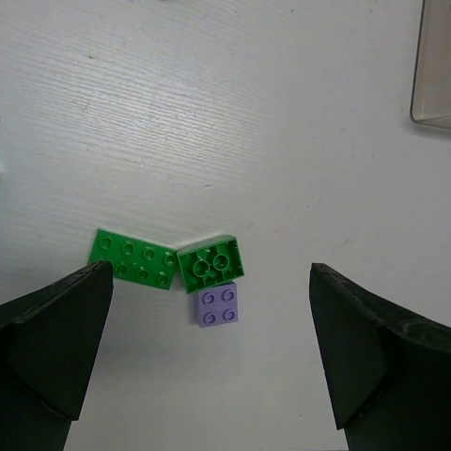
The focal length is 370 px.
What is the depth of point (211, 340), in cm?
31.1
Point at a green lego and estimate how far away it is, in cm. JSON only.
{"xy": [140, 262], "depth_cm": 27.6}
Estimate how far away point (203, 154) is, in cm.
29.0
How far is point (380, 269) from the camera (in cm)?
36.0
